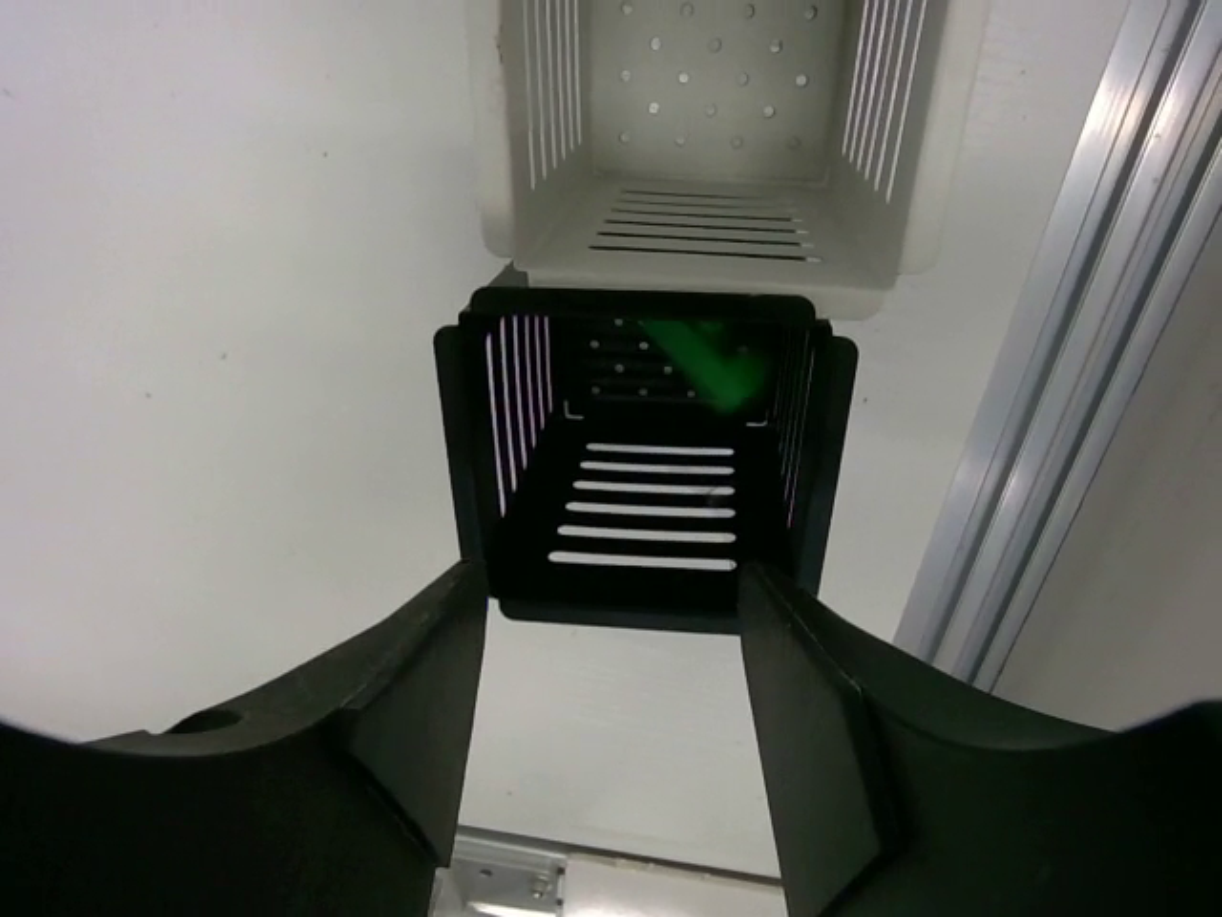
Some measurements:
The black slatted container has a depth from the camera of 23.1 cm.
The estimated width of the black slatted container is 8.6 cm.
